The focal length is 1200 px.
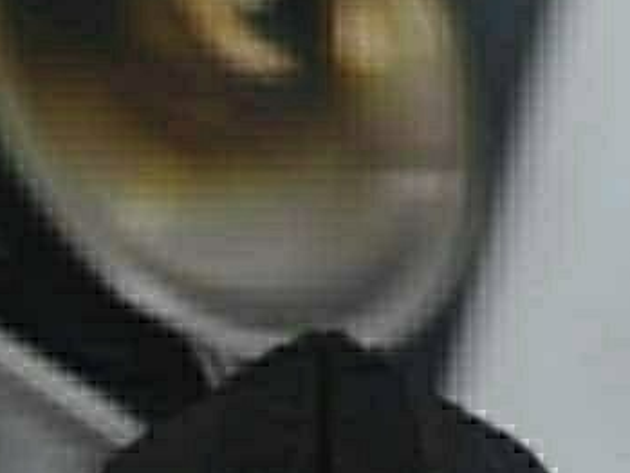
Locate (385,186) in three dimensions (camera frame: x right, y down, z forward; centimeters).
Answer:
(2.7, -1.9, 46.7)

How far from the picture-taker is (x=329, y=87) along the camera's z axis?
1.513 feet

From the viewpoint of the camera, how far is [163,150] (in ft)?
1.302

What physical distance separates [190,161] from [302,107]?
63mm

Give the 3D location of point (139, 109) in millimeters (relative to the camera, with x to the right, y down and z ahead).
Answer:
(-57, -41, 395)

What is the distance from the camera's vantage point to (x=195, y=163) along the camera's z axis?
40.7 centimetres

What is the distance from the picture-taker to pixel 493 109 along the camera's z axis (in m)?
0.536

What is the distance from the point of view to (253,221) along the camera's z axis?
1.373 feet

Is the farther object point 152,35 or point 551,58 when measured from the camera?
point 551,58

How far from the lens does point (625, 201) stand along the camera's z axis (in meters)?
0.596

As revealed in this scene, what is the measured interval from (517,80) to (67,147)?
25.7 centimetres

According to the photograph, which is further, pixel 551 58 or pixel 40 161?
pixel 551 58

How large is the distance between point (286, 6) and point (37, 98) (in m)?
0.121

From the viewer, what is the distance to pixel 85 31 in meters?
0.385

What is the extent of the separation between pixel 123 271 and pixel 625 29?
0.372 m

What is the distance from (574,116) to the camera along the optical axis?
0.583 meters

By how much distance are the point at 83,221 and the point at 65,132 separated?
2.8 centimetres

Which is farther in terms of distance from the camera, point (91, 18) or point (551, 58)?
point (551, 58)

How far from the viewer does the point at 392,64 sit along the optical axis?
1.556 feet

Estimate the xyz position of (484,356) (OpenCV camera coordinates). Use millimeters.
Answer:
(70, 50, 489)
